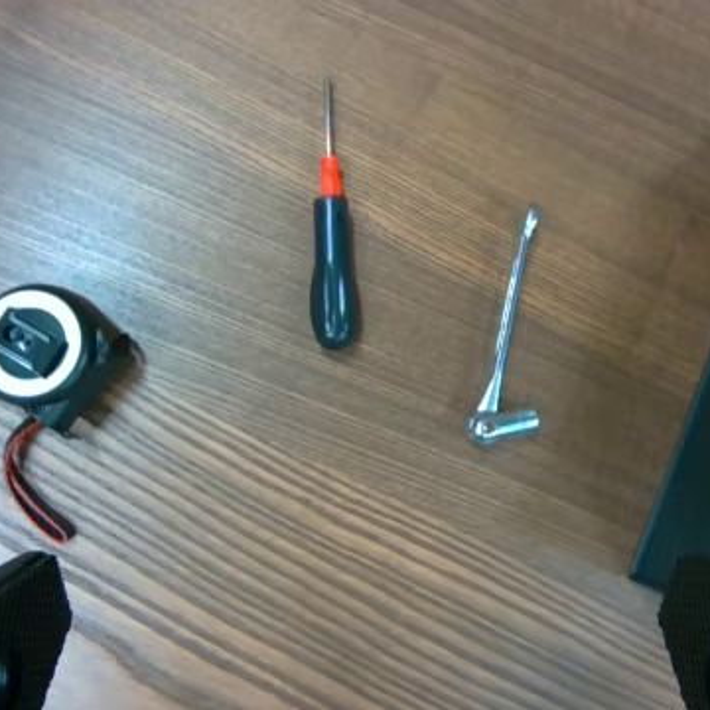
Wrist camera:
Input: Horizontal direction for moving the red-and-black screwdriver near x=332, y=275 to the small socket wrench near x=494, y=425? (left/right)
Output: right
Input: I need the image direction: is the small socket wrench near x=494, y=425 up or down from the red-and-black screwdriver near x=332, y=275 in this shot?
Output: down
